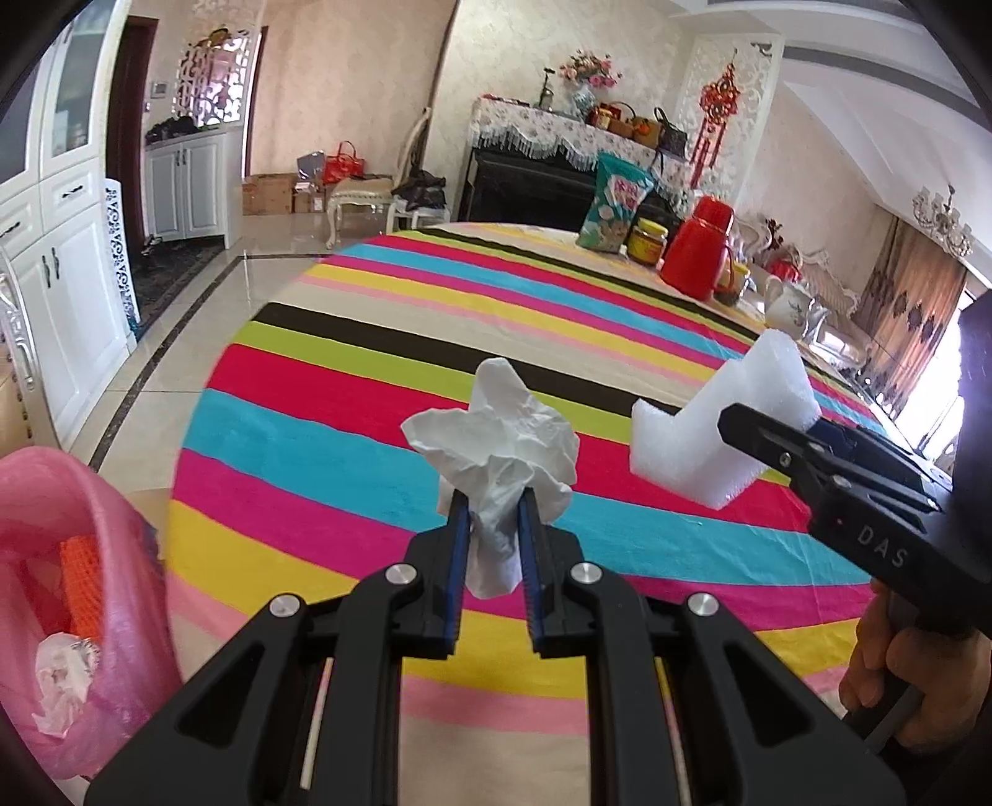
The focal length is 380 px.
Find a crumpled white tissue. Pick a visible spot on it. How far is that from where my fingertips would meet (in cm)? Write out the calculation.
Where the fingertips would meet: at (493, 508), depth ≈ 13.1 cm
Crumpled white tissue: at (496, 441), depth ≈ 11.7 cm
Forward = object depth - fingertip depth = 11.7 - 13.1 = -1.4 cm
Right of the fingertips ≈ 0.1 cm
Down from the fingertips ≈ -2.5 cm
Straight-line distance = √(forward² + right² + down²) = √((-1.4)² + 0.1² + (-2.5)²) = 2.9 cm
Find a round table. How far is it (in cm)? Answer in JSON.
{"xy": [348, 397], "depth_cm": 29.7}
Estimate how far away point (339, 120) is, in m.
2.742
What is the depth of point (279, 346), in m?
0.328
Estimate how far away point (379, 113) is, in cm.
279.3
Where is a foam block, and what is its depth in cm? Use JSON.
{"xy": [713, 428], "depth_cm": 15.8}
